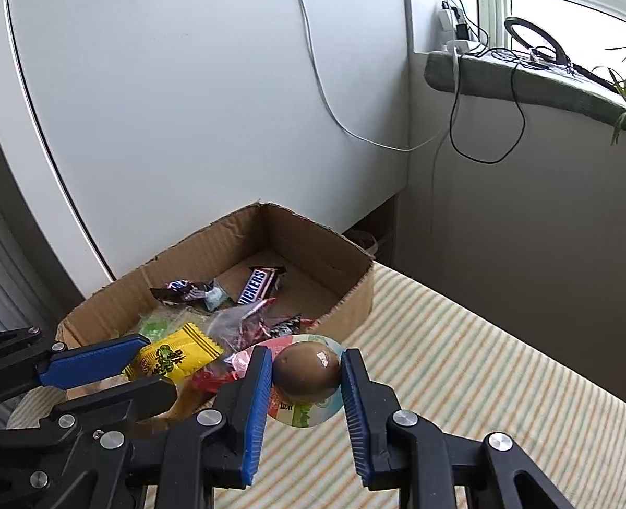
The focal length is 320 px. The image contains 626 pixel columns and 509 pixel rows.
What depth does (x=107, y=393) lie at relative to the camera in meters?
0.096

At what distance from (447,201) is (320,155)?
0.324m

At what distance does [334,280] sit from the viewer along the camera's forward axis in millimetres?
306

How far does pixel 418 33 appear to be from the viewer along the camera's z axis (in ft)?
1.696

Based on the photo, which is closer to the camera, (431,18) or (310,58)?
(310,58)

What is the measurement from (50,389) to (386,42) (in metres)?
0.714

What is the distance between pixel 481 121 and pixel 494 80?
0.088 meters

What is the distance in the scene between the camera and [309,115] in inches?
17.11

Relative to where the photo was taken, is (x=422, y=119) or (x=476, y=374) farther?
(x=422, y=119)

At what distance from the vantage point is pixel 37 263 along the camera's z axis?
1.070 feet

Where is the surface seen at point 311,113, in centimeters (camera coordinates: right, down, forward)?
(-0.1, -20.5, 43.6)

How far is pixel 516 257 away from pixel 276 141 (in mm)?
520

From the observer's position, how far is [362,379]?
9.6cm

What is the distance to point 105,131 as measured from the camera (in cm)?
24.7

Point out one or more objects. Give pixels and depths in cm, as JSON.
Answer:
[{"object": "white cabinet", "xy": [196, 103], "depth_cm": 30.9}, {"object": "striped cloth", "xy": [482, 416], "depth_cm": 19.9}, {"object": "packaged brown egg", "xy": [307, 373], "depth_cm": 11.1}, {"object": "box", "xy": [352, 300], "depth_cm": 23.7}]

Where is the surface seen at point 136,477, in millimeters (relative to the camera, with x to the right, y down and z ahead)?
(-44, 55, 57)

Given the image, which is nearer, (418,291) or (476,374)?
(476,374)

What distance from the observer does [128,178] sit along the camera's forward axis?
0.286 meters
